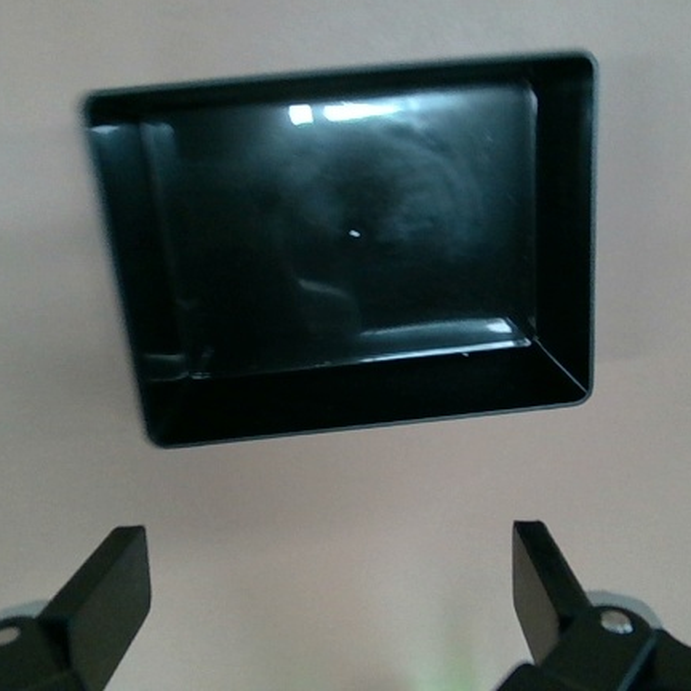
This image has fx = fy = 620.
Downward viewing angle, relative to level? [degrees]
71°.
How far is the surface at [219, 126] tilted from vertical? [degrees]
85°.
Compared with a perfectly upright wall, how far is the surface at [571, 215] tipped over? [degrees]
6°.
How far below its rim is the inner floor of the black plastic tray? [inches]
3.5 in.
